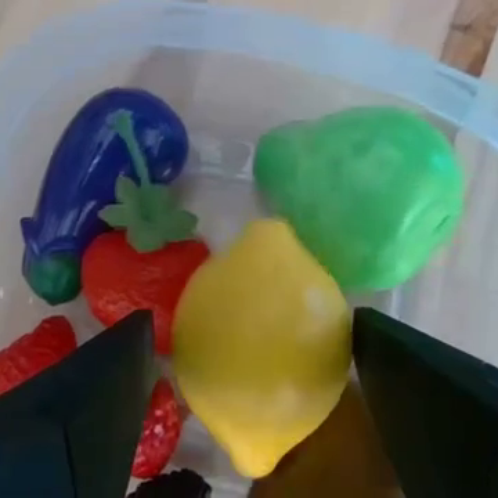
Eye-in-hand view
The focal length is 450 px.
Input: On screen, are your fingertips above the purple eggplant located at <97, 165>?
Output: No.
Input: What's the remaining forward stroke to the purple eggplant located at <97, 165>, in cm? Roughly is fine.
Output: 3cm.
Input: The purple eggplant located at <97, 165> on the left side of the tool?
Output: Yes
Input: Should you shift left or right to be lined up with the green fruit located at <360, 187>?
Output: Should be right.
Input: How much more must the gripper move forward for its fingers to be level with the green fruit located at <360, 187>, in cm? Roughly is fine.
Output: 1cm in the pointing direction.
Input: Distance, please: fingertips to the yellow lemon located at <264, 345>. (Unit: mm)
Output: About 20mm from the yellow lemon located at <264, 345>.
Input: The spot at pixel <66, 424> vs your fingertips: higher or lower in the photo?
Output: The spot at pixel <66, 424> is lower in the photo.
